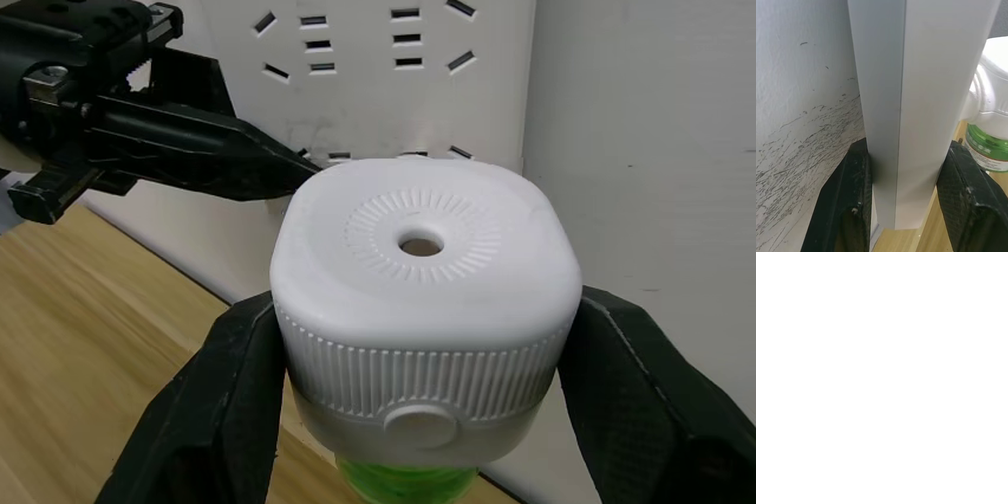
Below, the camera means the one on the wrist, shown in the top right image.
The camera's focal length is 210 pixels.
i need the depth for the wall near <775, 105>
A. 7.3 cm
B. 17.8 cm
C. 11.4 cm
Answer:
A
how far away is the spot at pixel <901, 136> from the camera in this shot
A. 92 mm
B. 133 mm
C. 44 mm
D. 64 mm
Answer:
D
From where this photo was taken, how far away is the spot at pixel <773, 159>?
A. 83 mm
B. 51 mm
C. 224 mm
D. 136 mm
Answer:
A
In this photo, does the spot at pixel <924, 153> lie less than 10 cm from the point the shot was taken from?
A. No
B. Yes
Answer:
B
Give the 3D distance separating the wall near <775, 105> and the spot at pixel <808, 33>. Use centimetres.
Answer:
2.8 cm
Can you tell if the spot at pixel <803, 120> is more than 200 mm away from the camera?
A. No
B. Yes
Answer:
A
